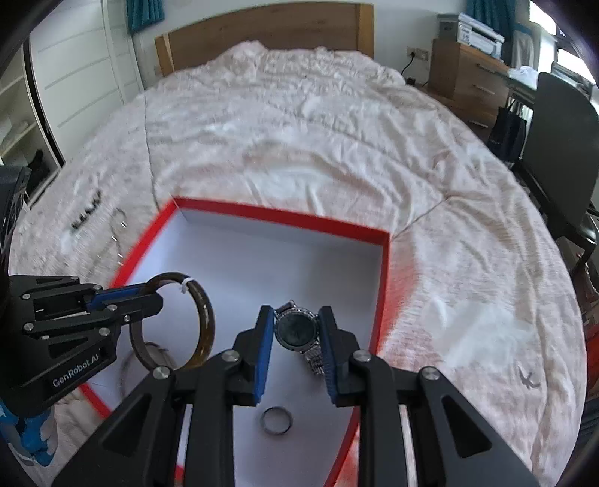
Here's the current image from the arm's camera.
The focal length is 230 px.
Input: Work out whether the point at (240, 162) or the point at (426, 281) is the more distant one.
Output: point at (240, 162)
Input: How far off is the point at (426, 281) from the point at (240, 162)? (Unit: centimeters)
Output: 26.0
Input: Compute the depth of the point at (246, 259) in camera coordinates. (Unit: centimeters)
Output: 19.9
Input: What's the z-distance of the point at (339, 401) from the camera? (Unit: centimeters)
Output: 6.5
